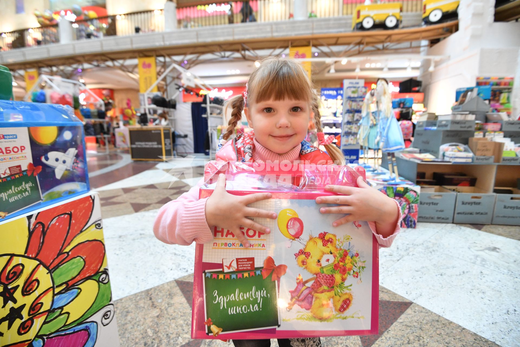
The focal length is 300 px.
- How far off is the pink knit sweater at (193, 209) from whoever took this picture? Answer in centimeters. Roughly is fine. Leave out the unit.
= 59
